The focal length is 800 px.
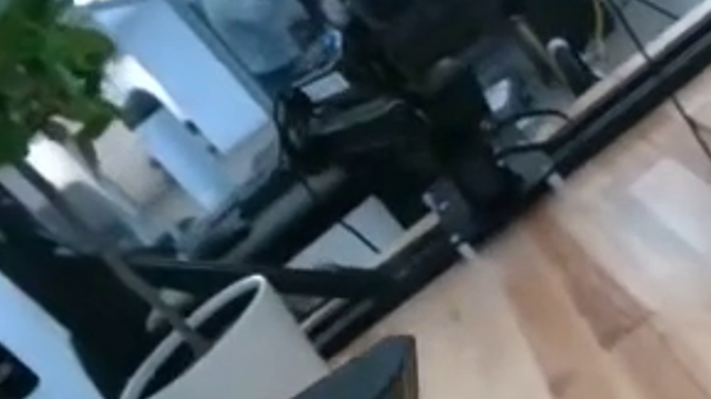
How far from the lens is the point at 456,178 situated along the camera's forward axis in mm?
766

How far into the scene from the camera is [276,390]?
1.914ft

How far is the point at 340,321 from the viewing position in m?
0.80

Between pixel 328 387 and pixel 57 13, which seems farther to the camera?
pixel 57 13

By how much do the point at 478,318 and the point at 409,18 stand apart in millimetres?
252

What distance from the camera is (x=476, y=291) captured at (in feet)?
2.28

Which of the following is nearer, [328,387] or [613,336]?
[328,387]

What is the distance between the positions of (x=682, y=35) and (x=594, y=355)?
0.42 metres

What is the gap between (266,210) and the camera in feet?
3.98

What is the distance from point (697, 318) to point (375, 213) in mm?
694

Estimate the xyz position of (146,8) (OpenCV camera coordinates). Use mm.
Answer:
(-865, -812, 3668)

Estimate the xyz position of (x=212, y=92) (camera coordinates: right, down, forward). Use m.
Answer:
(-0.602, -0.467, 3.706)

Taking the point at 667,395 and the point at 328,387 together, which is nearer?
the point at 328,387

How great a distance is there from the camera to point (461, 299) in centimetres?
70.5

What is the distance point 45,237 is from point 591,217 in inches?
18.15

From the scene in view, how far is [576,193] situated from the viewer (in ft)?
2.32

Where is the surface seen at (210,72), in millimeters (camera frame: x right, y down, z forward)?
(-608, -550, 3686)

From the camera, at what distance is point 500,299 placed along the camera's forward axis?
0.65 metres

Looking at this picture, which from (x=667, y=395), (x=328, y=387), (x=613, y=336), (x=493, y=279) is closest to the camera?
(x=328, y=387)

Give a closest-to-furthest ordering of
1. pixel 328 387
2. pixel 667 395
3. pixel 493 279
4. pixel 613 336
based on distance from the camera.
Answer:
pixel 328 387 < pixel 667 395 < pixel 613 336 < pixel 493 279

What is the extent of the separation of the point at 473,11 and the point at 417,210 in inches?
16.42

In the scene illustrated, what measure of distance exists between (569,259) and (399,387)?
55.6 cm

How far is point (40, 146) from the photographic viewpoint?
56.5 centimetres
